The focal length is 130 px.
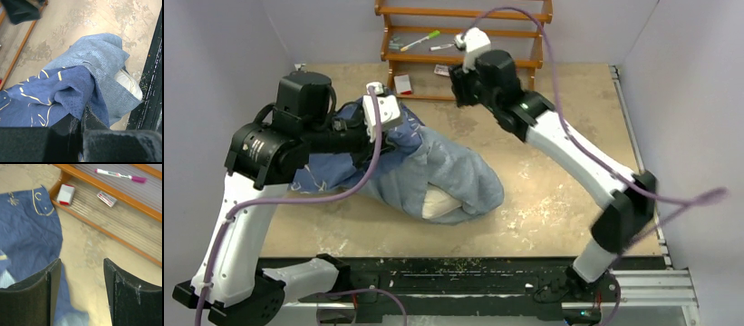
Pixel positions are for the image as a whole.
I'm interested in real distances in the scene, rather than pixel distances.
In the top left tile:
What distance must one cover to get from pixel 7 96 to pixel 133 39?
562 mm

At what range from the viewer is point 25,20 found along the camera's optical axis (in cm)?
26.6

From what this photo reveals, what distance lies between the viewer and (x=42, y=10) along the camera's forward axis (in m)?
0.63

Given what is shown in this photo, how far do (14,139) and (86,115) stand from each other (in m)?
0.07

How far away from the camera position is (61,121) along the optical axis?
0.09m

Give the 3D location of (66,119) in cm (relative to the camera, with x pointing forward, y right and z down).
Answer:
(9.3, -1.0, 2.7)

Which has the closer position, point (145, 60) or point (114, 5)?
point (145, 60)

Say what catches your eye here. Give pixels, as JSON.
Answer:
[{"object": "pillow", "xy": [129, 85]}, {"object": "pillowcase", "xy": [92, 57]}]

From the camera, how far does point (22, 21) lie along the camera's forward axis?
267 mm

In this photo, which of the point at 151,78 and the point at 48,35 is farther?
the point at 48,35

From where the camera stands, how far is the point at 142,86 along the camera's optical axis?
0.49m

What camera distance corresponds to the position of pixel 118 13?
0.56m

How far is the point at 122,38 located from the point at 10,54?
19.87 inches

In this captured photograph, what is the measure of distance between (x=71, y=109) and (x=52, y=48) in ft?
1.70

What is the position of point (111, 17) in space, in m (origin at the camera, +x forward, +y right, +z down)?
(0.560, 0.131, -0.276)

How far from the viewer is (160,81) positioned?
47.1 centimetres

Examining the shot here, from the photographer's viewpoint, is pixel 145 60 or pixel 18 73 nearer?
pixel 145 60

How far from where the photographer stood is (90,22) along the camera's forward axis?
574 millimetres
